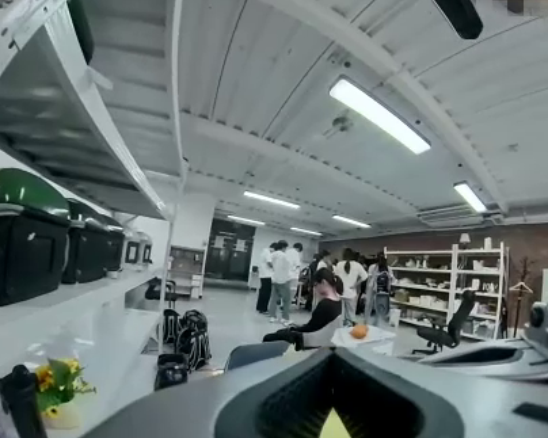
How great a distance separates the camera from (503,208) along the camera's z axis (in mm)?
2421

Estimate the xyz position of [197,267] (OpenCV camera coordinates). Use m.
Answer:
(-2.051, 1.237, 5.365)

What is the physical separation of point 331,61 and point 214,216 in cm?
478.3

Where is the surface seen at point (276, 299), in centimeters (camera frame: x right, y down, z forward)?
(0.0, 169.3, 418.9)

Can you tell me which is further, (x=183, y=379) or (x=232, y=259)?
(x=232, y=259)

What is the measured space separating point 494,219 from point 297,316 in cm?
470.8

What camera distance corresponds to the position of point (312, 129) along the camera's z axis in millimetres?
2586

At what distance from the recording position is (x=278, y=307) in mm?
4217

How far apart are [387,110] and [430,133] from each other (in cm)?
101.4

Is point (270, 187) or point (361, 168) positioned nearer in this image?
point (361, 168)

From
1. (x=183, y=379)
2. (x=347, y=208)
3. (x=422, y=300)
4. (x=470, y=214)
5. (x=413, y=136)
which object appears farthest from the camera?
(x=347, y=208)

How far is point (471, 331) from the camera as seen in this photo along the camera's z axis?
2274 mm

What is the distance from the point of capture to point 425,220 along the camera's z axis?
399.4 cm

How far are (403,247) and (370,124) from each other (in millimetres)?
3685

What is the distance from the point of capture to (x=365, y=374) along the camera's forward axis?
0.209 ft

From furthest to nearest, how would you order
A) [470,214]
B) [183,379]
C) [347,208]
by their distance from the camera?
1. [347,208]
2. [470,214]
3. [183,379]

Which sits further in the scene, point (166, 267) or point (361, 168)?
point (361, 168)

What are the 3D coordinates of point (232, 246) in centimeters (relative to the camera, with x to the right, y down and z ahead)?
(-114.0, 72.4, 568.2)

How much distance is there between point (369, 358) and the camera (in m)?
0.08

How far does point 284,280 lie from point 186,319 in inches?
86.88

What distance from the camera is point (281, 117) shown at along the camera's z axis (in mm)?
2505

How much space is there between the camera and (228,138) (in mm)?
2886

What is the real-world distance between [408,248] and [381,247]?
0.81m
